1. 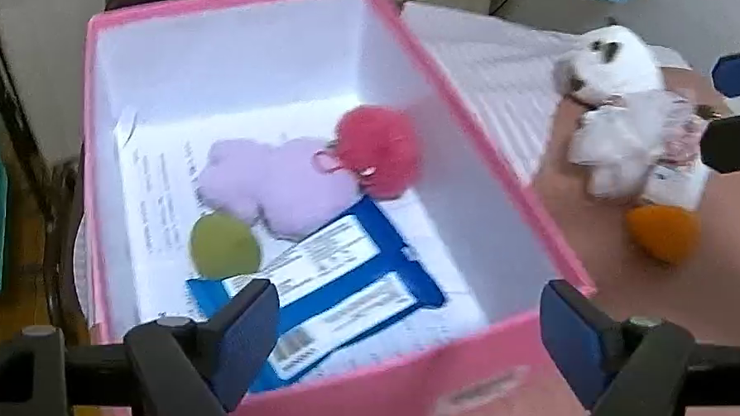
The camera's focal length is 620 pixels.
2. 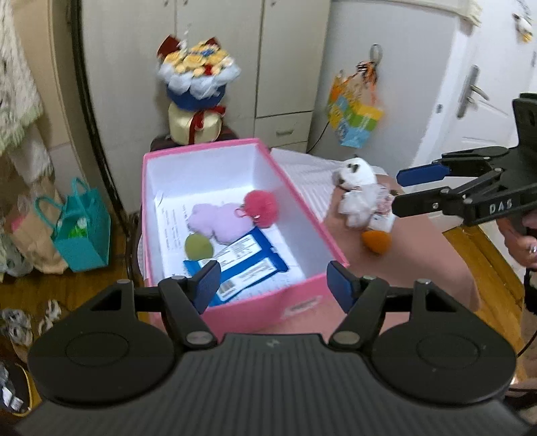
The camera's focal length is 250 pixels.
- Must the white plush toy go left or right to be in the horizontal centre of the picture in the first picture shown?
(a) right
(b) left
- (b) left
